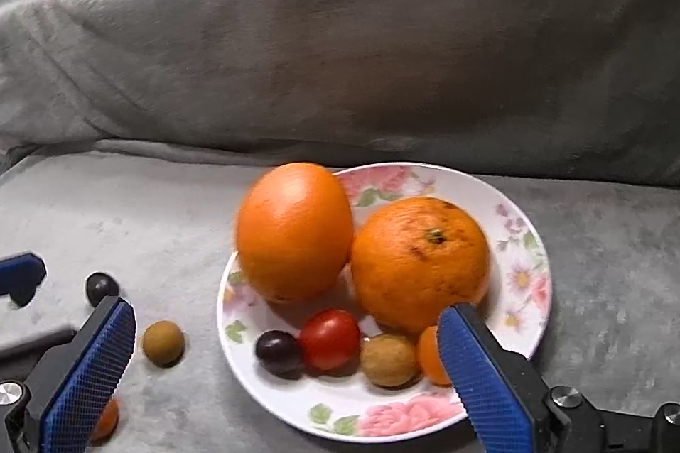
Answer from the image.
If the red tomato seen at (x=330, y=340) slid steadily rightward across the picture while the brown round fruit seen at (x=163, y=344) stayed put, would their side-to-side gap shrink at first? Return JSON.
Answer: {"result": "no"}
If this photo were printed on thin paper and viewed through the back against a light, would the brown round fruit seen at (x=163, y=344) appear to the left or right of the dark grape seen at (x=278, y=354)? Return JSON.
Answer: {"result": "right"}
